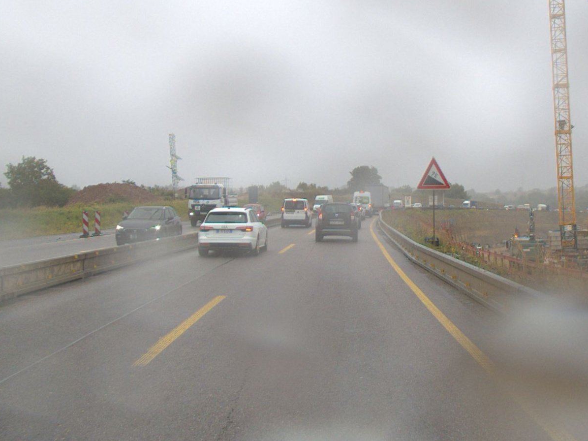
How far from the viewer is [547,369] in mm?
7312

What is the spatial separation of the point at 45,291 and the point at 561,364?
8077mm

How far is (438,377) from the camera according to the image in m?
7.14

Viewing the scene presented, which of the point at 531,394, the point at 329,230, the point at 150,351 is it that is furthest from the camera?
the point at 329,230

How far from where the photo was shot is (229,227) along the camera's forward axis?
2277cm

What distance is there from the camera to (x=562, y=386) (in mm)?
6703

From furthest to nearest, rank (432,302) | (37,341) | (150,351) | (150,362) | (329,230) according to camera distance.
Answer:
(329,230)
(432,302)
(37,341)
(150,351)
(150,362)

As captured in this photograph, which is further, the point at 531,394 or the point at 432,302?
the point at 432,302

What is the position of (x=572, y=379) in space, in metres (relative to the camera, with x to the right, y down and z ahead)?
(2.48, 1.36, 6.98)

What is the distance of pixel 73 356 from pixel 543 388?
464 centimetres

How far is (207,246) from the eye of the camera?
22751 mm

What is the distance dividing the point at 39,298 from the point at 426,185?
1615 centimetres

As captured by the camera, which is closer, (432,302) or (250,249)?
(432,302)

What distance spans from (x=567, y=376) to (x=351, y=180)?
20.1m

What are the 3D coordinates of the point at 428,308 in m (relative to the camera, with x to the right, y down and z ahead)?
(2.05, 1.27, 11.99)

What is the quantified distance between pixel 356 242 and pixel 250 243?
5.56m

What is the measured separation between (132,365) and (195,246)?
1518 centimetres

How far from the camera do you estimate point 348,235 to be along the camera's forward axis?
110 feet

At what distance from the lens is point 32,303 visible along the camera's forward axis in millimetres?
12679

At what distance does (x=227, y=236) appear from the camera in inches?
898

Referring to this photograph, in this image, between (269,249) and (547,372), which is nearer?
(547,372)

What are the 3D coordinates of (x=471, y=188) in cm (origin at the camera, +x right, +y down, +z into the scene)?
(598, -102, 2650)

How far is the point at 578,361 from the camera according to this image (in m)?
7.69
